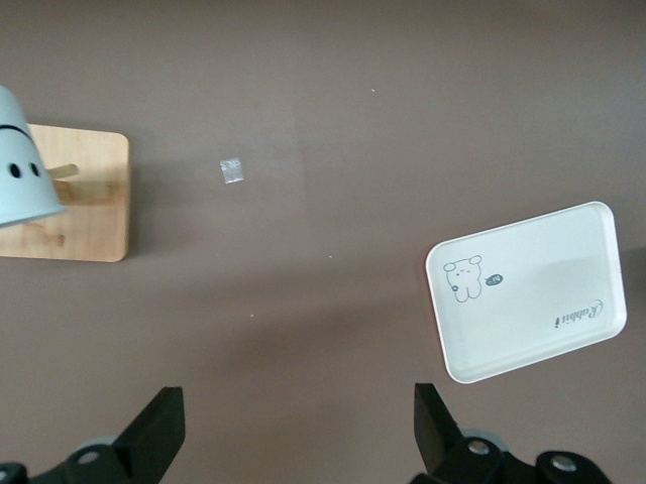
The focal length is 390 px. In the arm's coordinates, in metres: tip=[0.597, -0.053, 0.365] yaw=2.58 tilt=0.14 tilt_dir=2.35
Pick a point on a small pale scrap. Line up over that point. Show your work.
Small pale scrap: at (232, 166)
Spot straight below the gripper: (281, 260)
Gap right in the image ≈ -0.060 m
Gap up in the image ≈ 0.127 m
Image right, in the arm's axes = (cos(yaw), sin(yaw)) = (cos(2.58), sin(2.58)) = (-0.846, 0.533)
Image up, in the arm's axes = (-sin(yaw), cos(yaw)) = (-0.533, -0.846)
Move = gap right × image right + gap up × image up = -0.060 × (-0.846, 0.533) + 0.127 × (-0.533, -0.846) = (-0.017, -0.139) m
New position = tip + move = (0.597, -0.053) + (-0.017, -0.139) = (0.580, -0.192) m
Distance to move = √((-0.017)² + (-0.139)²) = 0.140 m
Lined up already (within 0.02 m)? 0.140 ≥ 0.02, so no
